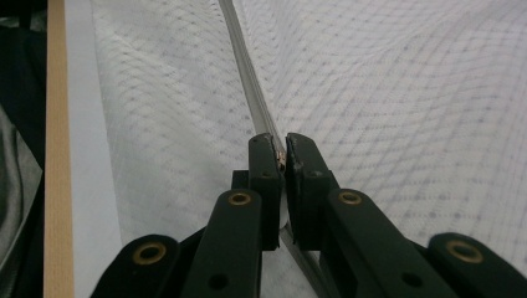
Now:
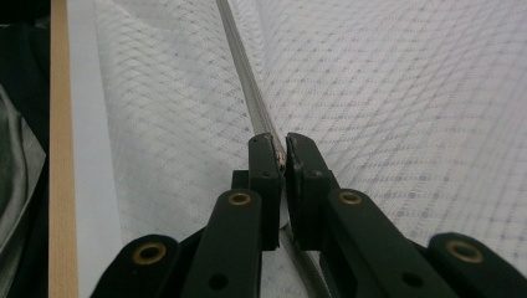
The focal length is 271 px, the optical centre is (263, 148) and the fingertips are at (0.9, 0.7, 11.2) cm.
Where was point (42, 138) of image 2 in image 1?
[37, 152]
